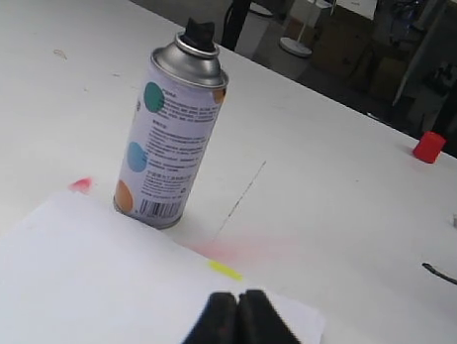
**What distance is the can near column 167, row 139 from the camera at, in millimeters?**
353 millimeters

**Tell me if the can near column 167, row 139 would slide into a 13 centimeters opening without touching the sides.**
Yes

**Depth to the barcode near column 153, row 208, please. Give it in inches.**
15.3 inches

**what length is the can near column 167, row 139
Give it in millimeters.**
159 millimeters

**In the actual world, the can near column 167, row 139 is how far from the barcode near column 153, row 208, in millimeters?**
63 millimeters

